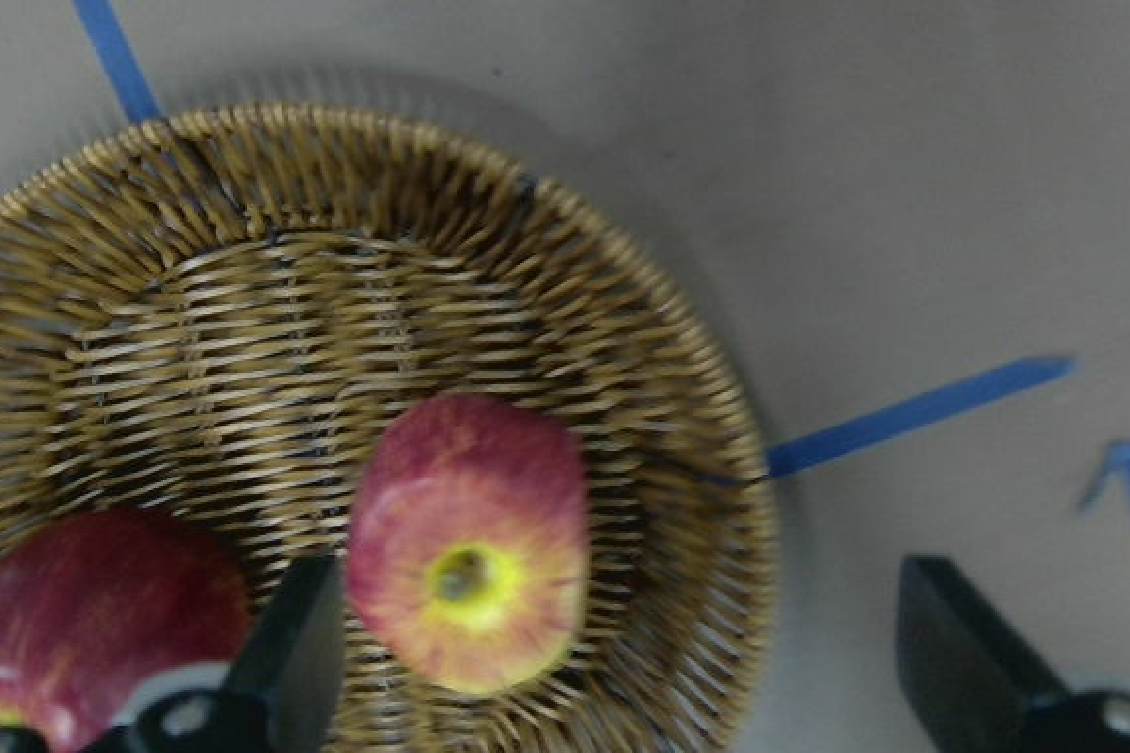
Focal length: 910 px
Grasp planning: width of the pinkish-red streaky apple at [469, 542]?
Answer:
0.059 meters
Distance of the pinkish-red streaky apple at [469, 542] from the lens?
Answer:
0.217 meters
